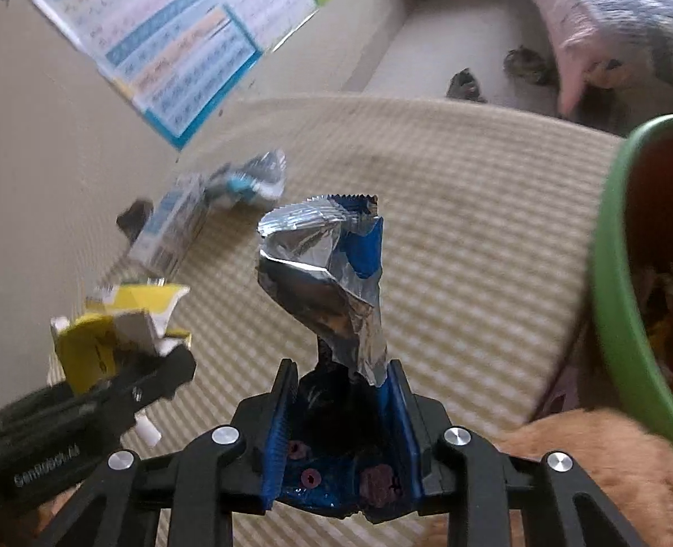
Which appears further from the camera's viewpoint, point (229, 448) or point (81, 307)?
point (81, 307)

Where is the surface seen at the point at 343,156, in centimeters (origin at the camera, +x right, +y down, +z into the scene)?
(0.6, -10.6, 30.3)

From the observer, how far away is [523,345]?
160mm

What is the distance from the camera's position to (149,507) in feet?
0.199

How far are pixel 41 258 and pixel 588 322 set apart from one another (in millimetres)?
741

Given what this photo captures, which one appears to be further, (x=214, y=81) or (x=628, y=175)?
(x=214, y=81)

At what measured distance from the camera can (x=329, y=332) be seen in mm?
90

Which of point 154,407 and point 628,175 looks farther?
point 154,407

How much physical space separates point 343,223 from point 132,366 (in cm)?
11.0

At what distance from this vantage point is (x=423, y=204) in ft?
0.775

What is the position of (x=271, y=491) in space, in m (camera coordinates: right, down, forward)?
(-0.015, 0.049, 0.067)

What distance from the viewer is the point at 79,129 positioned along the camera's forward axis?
0.481 metres

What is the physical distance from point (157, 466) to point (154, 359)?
2.98 inches

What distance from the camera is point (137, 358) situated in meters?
0.132

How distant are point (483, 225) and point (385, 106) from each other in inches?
7.22

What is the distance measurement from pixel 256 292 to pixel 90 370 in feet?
0.489

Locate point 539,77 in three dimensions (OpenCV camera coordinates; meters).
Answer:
(0.639, -0.629, 0.837)

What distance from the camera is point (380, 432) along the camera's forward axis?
0.099 metres

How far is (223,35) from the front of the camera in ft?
2.312

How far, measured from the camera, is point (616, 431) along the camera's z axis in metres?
0.096

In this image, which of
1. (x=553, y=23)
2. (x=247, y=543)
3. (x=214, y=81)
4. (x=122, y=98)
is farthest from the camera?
(x=214, y=81)

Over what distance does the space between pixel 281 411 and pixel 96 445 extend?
72mm

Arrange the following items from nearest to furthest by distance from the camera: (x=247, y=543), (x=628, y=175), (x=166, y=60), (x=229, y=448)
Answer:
(x=229, y=448) < (x=628, y=175) < (x=247, y=543) < (x=166, y=60)
